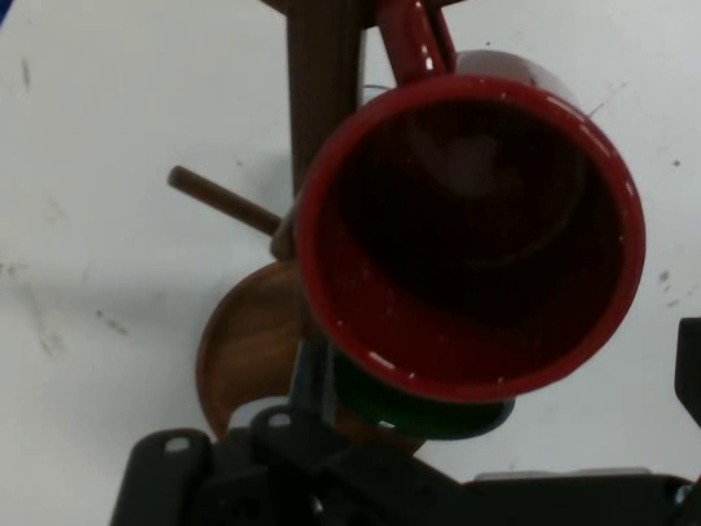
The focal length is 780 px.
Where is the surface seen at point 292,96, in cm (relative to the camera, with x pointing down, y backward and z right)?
(-5.4, -25.4, -1.9)

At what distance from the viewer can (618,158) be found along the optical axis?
0.680 ft

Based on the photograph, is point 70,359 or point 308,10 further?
point 70,359

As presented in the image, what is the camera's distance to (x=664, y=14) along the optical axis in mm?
639

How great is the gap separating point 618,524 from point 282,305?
1.208 ft

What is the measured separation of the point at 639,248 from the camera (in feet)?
0.72

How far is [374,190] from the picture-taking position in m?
0.29

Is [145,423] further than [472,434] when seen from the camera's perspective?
Yes

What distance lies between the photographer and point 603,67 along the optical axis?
0.60 meters

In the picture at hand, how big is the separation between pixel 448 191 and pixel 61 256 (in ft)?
0.93

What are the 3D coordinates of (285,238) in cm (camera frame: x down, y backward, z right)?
(-0.7, -23.3, -1.9)

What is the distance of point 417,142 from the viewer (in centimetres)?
29.5

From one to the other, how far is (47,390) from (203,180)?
19.0cm

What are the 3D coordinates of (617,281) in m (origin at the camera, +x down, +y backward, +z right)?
(0.005, -0.224, 0.077)

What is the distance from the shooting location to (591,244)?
26.2 centimetres

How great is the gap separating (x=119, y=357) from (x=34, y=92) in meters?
0.22

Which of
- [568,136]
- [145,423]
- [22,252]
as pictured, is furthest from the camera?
[22,252]

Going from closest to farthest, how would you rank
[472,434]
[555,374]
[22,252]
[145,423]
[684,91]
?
1. [555,374]
2. [472,434]
3. [145,423]
4. [22,252]
5. [684,91]

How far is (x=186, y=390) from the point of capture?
44.7 cm

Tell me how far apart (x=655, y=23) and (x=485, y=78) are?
49.8 cm

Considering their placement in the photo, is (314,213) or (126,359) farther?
(126,359)

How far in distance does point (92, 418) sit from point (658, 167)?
0.41 meters

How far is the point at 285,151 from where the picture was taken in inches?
21.30
